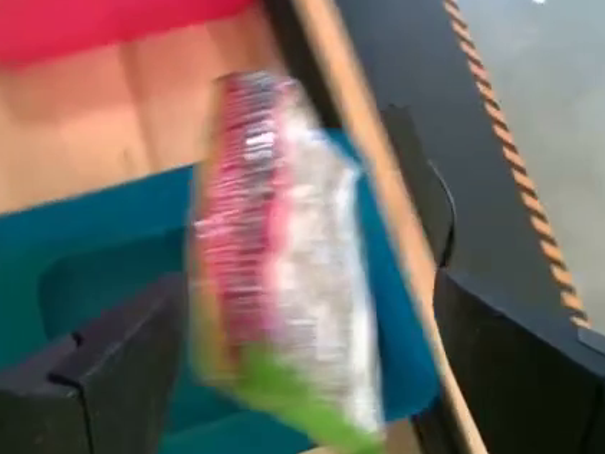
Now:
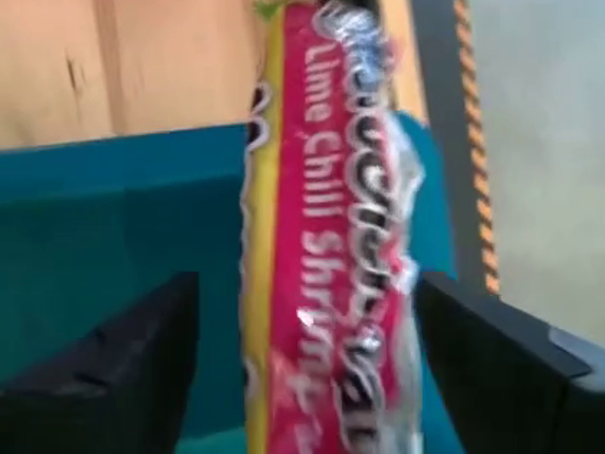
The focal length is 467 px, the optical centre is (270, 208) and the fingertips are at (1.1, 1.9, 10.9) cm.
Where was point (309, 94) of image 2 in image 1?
[231, 118]
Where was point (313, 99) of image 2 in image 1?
[234, 121]
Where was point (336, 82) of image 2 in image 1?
[247, 108]
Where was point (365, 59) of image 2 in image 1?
[266, 92]
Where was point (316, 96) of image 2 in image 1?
[235, 119]
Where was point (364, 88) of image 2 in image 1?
[266, 109]
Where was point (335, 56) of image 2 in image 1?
[245, 94]
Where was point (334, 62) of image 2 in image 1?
[244, 97]
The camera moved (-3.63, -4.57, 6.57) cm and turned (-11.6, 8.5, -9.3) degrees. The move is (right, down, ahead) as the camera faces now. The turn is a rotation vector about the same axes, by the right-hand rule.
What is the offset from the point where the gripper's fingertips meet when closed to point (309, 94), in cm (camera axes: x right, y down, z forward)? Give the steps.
In image 1: (231, 118)
Lens distortion: small
With the camera's turn undone = (231, 118) rotated by (11.6, -8.5, 9.3) degrees = (180, 0)
Shift in x = 180 − 309 = -129 px
Pixels from centre = 180 − 270 = -90 px
Depth = (focal length × move right − pixels from centre × move ahead) ÷ shift = (467 × (-3.63) − (-90) × 6.57) ÷ (-129) = (-1695.21 − (-591.3)) ÷ (-129) = -1103.91 ÷ (-129) = 8.6 cm
Right of the camera = (x − centre x) × depth ÷ focal length = (309 − 270) × 8.6 ÷ 467 = 0.7 cm
Down from the camera = (y − centre y) × depth ÷ focal length = (94 − 208) × 8.6 ÷ 467 = -2.1 cm
From the fingertips = (right, down, depth) − fingertips = (0.7, -2.1, 8.6) − (1.1, 1.9, 10.9) = (-0.4, -4.0, -2.3) cm
Between the fingers? no
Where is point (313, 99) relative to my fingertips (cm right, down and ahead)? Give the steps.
In image 1: (234, 121)
Lens distortion: small
With the camera's turn undone = (234, 121) rotated by (11.6, -8.5, 9.3) degrees = (183, 4)
Shift in x = 183 − 313 = -130 px
Pixels from centre = 183 − 270 = -87 px
Depth = (focal length × move right − pixels from centre × move ahead) ÷ shift = (467 × (-3.63) − (-87) × 6.57) ÷ (-130) = (-1695.21 − (-571.59)) ÷ (-130) = -1123.62 ÷ (-130) = 8.6 cm
Right of the camera = (x − centre x) × depth ÷ focal length = (313 − 270) × 8.6 ÷ 467 = 0.8 cm
Down from the camera = (y − centre y) × depth ÷ focal length = (99 − 208) × 8.6 ÷ 467 = -2.0 cm
From the fingertips = (right, down, depth) − fingertips = (0.8, -2.0, 8.6) − (1.1, 1.9, 10.9) = (-0.3, -3.9, -2.3) cm
Between the fingers? no
